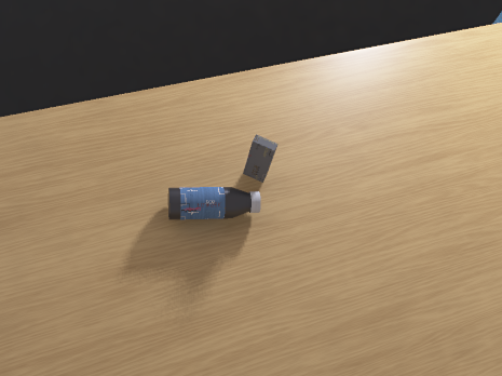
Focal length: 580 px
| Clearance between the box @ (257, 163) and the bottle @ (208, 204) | 0.032 m |
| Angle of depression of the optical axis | 59° |
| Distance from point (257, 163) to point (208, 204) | 0.098 m |
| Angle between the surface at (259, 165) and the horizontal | 90° |
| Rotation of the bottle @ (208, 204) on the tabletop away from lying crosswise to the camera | 6° |
